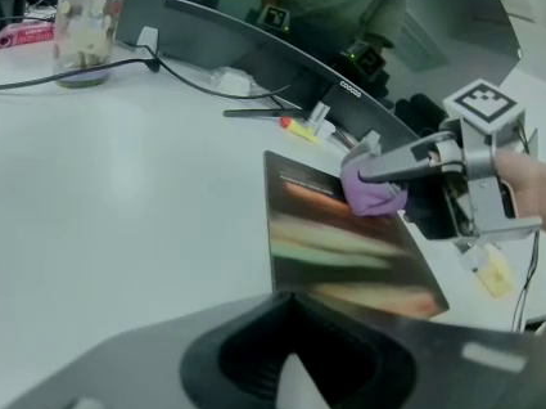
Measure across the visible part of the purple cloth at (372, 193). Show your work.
Physical size: about 8.2 cm
Opposite edges: (344, 166), (393, 214)
Size in pixels = sqrt((393 - 344)^2 + (214 - 166)^2) = 69 px
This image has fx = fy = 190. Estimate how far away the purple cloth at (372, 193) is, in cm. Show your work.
Depth = focal length * physical size / size in pixels = 190 * 8.2 / 69 = 22.6 cm
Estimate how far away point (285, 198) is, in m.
0.182
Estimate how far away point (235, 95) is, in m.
0.296
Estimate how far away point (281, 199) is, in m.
0.179
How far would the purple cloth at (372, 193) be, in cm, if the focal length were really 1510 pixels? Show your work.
Depth = focal length * physical size / size in pixels = 1510 * 8.2 / 69 = 179.4 cm
